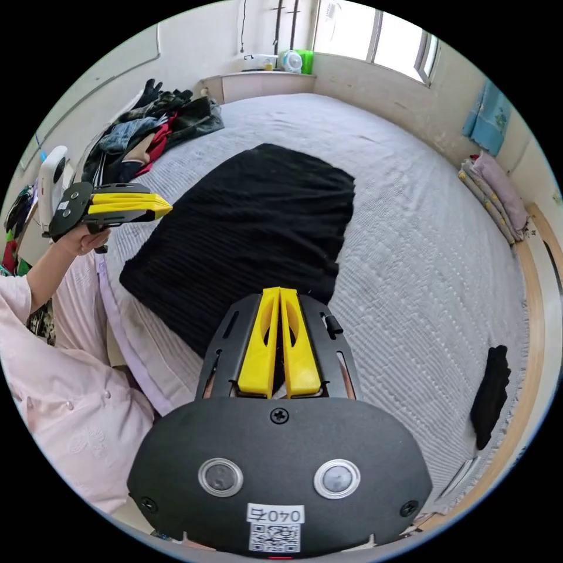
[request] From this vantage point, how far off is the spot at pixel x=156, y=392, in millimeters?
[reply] 143 mm
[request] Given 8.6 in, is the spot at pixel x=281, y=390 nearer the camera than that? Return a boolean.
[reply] true
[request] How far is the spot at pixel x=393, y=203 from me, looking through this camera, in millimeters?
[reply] 267 mm
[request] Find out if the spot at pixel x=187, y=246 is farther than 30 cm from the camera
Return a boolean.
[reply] false
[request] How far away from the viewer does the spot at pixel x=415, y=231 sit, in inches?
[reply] 9.6 in
